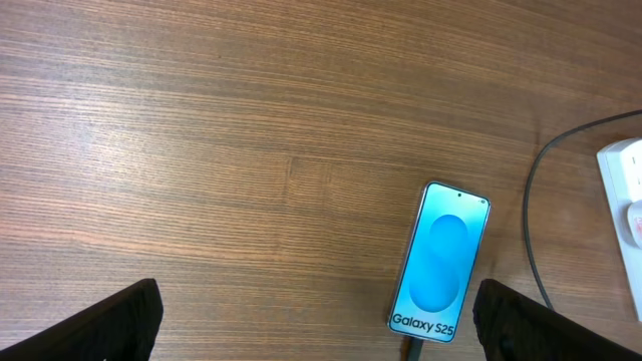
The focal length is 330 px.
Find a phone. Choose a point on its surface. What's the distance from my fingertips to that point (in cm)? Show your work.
Where the fingertips would meet: pixel (318, 296), depth: about 9.5 cm
Phone: pixel (453, 210), depth: about 31.2 cm
Ahead = object depth - fingertip depth = 31.2 - 9.5 = 21.7 cm
Right of the fingertips: about 12.8 cm
Down from the fingertips: about -0.6 cm
Distance = sqrt(ahead^2 + right^2 + down^2) = sqrt(21.7^2 + 12.8^2 + (-0.6)^2) = 25.2 cm
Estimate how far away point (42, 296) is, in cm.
25.8
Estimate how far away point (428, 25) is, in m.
0.32
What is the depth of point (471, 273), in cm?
32.6
